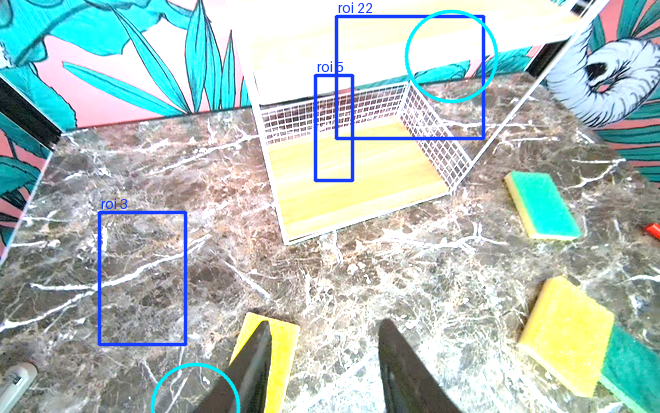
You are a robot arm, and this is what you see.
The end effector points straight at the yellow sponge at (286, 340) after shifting 2 in to the left and 7 in down.
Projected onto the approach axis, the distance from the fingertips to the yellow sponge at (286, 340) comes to 5 in.
